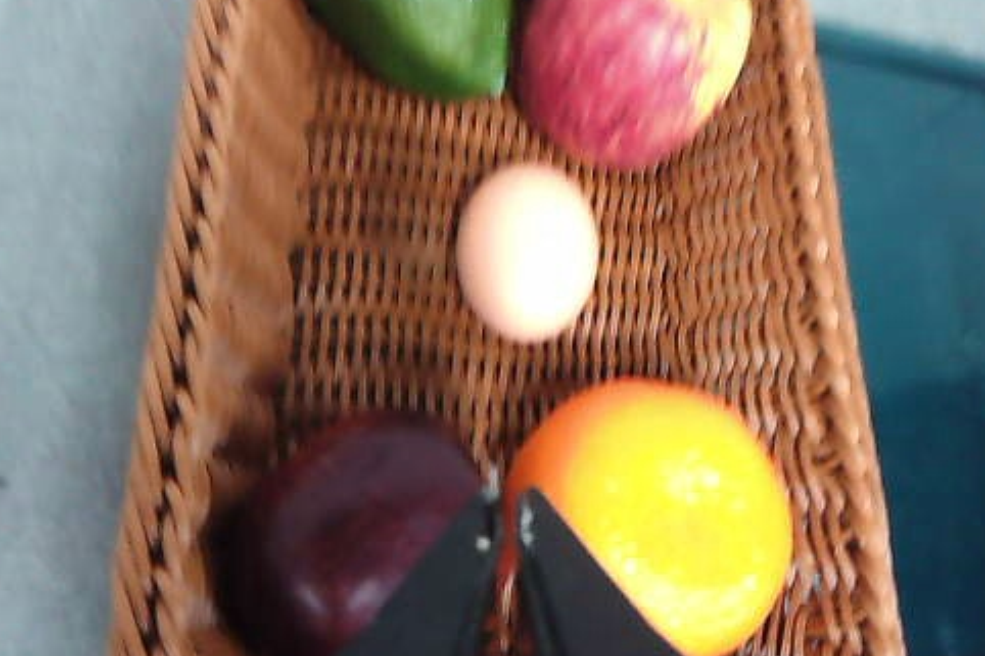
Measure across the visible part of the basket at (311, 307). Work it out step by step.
Actual size ≈ 19.9 cm
Edges: (159, 292), (847, 286)
Size in the image = √((847 − 159)² + (292 − 286)²) = 688 px
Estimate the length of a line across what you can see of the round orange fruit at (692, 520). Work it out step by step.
Actual size ≈ 7.4 cm
Edges: (558, 409), (780, 592)
Size in the image = √((780 − 558)² + (592 − 409)²) = 288 px
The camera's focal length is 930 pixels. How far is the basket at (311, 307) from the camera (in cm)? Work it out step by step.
Distance = focal length × actual size ÷ size in the image = 930 × 19.9 ÷ 688 = 26.9 cm
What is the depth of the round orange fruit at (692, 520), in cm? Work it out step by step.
Distance = focal length × actual size ÷ size in the image = 930 × 7.4 ÷ 288 = 23.9 cm
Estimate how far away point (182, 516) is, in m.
0.202
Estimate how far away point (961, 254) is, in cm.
39.6
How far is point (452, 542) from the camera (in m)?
0.109
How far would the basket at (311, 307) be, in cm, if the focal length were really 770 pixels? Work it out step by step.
Distance = focal length × actual size ÷ size in the image = 770 × 19.9 ÷ 688 = 22.3 cm
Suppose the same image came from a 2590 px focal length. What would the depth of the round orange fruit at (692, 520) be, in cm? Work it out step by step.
Distance = focal length × actual size ÷ size in the image = 2590 × 7.4 ÷ 288 = 66.5 cm
